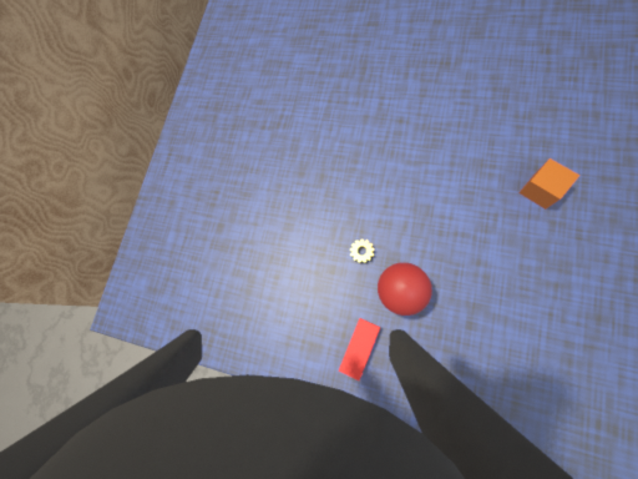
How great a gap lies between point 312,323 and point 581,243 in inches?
10.74

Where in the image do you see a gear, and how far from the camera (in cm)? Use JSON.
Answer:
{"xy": [361, 246], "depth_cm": 33.8}

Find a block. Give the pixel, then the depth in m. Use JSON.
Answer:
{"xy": [359, 349], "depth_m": 0.309}

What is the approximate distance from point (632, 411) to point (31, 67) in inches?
31.48

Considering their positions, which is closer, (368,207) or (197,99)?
(368,207)

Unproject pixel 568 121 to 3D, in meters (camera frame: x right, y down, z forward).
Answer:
(0.261, -0.123, 0.333)

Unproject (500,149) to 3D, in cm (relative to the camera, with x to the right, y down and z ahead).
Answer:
(19.4, -9.7, 34.0)

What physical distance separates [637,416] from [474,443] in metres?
0.32

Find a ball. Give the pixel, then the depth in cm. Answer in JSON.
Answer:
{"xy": [404, 288], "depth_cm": 27.8}

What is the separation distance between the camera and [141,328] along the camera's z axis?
0.38 meters

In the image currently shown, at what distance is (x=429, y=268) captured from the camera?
1.068 feet

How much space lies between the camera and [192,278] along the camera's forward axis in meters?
0.38

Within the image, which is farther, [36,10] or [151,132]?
[151,132]

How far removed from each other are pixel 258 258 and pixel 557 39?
41.8 centimetres

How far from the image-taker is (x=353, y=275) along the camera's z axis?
340 millimetres

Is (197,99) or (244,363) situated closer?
(244,363)

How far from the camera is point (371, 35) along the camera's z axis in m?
0.41

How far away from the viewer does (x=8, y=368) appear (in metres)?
1.23

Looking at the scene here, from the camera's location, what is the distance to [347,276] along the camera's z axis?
0.34 m

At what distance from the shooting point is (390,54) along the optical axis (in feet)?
1.30
